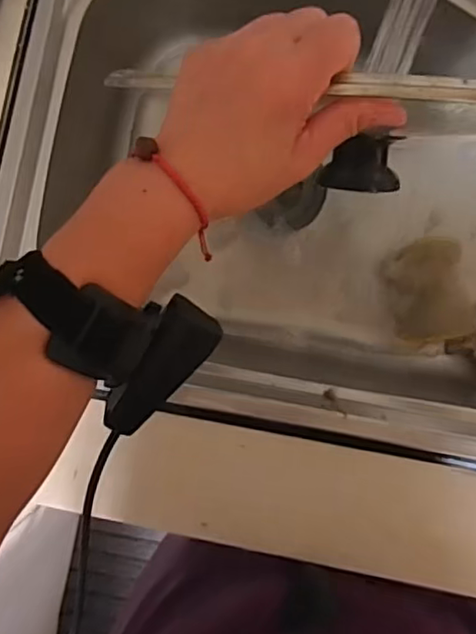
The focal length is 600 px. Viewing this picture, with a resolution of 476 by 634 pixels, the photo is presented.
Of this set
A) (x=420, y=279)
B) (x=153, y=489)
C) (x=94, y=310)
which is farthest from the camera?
(x=420, y=279)

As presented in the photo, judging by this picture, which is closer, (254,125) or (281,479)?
(254,125)

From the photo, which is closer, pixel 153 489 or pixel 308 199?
pixel 153 489

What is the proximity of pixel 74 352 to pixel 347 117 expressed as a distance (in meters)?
0.166

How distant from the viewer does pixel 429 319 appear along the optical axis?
0.621 metres

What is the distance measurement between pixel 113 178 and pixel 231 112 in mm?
63

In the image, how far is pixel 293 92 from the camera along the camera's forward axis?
25.3 cm

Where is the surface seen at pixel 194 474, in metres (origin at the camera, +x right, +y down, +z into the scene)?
(-0.033, 0.114, 0.476)

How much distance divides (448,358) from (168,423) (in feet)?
1.026

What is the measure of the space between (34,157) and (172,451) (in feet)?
0.867

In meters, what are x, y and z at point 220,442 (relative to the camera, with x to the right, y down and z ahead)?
(-0.014, 0.091, 0.478)

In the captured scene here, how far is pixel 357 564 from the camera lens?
48.1cm

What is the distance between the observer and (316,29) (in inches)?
10.31

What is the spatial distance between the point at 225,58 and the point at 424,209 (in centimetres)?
43.1

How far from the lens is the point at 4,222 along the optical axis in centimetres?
48.4

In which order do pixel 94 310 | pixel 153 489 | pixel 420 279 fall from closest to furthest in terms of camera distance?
pixel 94 310
pixel 153 489
pixel 420 279

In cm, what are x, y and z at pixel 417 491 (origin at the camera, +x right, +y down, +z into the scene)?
(13.5, 12.7, 48.4)

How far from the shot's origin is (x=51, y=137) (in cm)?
49.8

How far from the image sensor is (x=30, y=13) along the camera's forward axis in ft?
1.577

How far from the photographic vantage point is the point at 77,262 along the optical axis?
26.0cm

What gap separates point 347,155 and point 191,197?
0.239 meters

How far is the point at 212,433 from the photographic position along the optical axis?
1.571 feet
